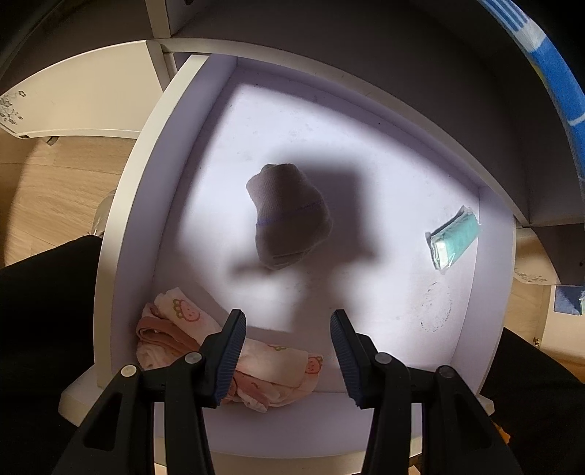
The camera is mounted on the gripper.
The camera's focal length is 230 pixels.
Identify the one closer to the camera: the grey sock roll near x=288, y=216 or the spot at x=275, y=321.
That would be the grey sock roll near x=288, y=216.
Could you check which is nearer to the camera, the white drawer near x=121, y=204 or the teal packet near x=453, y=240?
That's the white drawer.
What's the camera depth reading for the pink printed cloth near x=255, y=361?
It's about 170 mm away.
